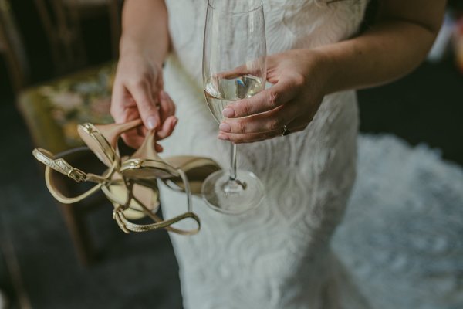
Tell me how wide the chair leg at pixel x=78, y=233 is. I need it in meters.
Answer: 0.04
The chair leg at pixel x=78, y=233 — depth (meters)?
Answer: 1.52
